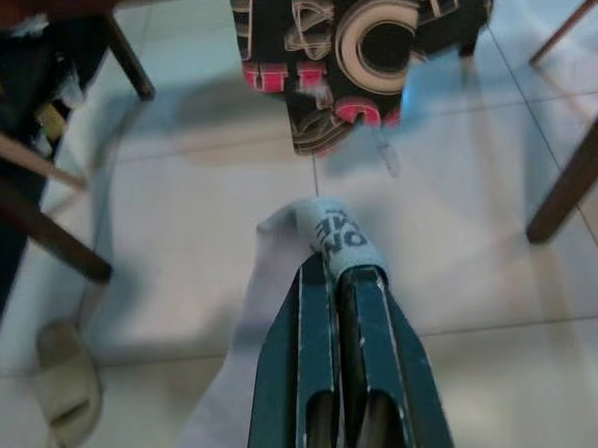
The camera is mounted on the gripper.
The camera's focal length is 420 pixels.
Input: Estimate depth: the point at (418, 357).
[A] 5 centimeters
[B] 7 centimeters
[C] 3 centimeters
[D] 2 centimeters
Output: B
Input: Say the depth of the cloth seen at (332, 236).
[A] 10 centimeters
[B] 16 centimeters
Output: A
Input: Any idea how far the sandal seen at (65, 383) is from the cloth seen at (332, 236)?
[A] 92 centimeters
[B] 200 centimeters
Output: A
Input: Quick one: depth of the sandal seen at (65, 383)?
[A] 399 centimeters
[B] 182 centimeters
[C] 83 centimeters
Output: C
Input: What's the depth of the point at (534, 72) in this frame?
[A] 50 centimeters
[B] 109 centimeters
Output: B
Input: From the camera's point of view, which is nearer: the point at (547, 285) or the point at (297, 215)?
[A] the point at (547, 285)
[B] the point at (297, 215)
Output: B
